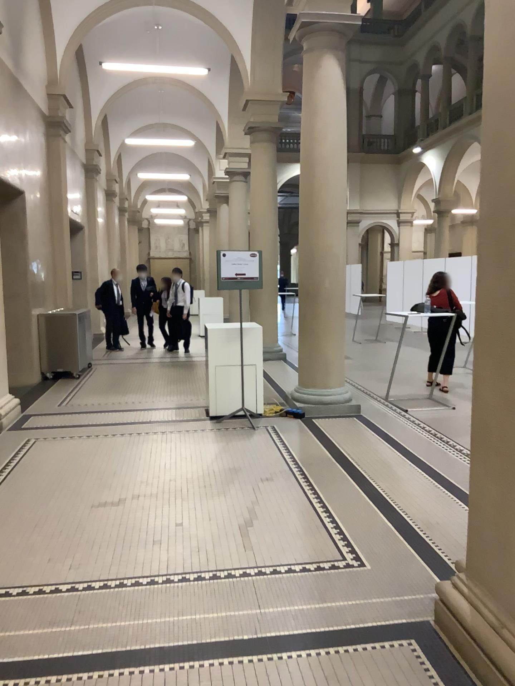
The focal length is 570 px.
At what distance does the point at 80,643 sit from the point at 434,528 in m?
2.11

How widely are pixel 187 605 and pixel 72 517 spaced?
1.29 m

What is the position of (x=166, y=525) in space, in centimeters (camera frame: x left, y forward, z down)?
(56, 352, 117)

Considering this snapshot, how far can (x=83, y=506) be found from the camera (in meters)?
3.81

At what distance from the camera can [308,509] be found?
376 cm

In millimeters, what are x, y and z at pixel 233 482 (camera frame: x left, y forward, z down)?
(172, 4258, 1097)

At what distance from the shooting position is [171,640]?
2.44 meters

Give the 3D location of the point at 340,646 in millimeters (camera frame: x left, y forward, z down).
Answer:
(-355, 2406, 1310)

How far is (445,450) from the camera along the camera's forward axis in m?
4.87

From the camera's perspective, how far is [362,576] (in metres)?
2.92

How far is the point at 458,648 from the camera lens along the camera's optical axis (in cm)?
231

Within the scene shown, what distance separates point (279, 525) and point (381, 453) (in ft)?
5.34

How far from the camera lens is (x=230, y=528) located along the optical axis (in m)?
3.48

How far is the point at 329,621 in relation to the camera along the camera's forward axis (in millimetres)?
2551

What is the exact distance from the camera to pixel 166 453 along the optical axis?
16.3 ft
